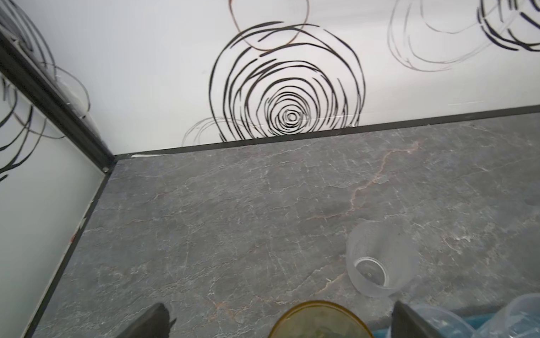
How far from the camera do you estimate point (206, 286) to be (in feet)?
1.11

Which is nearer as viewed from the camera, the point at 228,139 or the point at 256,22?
the point at 256,22

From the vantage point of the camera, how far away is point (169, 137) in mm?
550

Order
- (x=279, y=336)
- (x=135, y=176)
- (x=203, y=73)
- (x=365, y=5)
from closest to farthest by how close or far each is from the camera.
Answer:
(x=279, y=336)
(x=365, y=5)
(x=203, y=73)
(x=135, y=176)

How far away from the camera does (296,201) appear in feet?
1.32

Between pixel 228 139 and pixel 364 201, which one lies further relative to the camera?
pixel 228 139

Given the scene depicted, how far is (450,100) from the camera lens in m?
0.48

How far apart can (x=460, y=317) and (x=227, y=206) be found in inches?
13.79

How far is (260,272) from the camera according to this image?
339mm

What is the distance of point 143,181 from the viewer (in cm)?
48.3

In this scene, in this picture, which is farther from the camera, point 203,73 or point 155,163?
point 155,163

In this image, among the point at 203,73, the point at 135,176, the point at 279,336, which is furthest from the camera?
the point at 135,176

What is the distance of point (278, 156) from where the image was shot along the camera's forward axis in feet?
1.54

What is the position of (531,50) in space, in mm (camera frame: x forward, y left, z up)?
(408, -463, 196)

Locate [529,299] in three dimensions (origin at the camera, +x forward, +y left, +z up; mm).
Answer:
(197, -230, -108)

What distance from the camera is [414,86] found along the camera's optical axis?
1.513ft

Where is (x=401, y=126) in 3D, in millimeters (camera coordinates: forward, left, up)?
(481, -270, 81)

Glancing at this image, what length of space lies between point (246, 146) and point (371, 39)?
29.3 cm

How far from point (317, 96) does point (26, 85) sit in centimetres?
50.8

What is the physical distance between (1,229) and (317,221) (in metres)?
0.48

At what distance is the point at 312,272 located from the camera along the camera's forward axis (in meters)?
0.33

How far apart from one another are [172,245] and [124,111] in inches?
11.68

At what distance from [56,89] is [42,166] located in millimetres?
138
